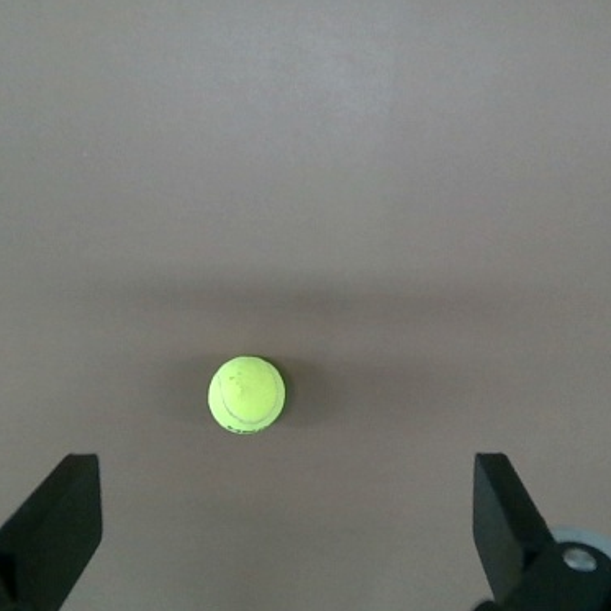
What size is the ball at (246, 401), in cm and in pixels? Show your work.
Real span ≈ 6.4 cm
Edge pixels: (246, 356), (246, 433)
Span in pixels = 433 − 356 = 77 px
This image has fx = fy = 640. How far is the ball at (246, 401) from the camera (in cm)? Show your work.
Distance from the camera = focal length × real span / span in pixels = 640 × 6.4 / 77 = 53.2 cm
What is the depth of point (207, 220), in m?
0.570
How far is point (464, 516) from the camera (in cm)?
59.7
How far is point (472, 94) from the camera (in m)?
0.559
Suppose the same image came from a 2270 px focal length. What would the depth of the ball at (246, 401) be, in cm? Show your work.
Distance from the camera = focal length × real span / span in pixels = 2270 × 6.4 / 77 = 188.7 cm
